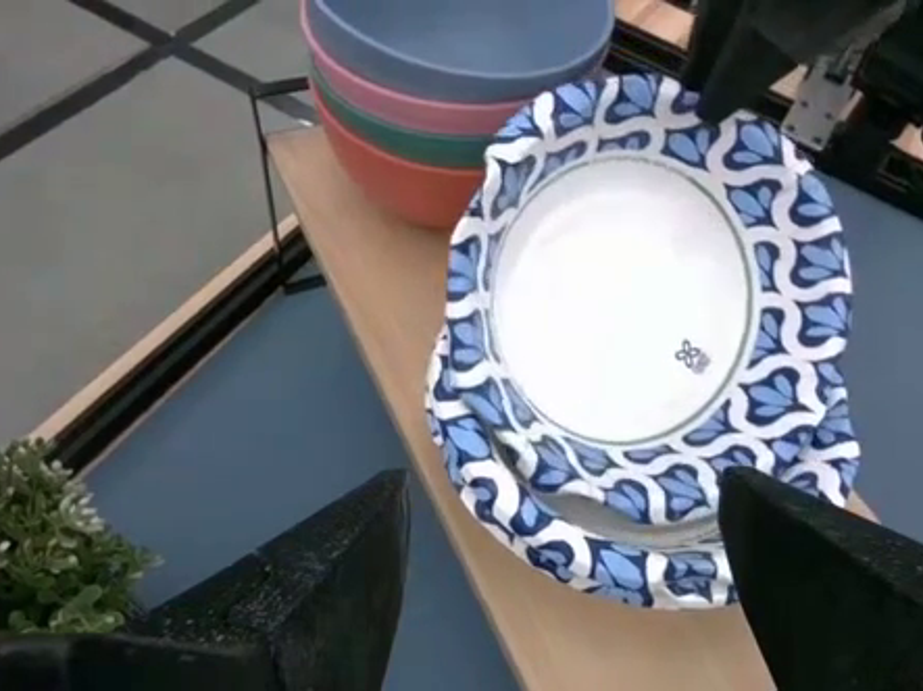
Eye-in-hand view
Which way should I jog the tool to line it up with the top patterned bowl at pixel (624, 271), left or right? Going by the photo, right.
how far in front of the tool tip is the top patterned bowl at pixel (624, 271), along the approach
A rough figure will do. 20 centimeters ahead.
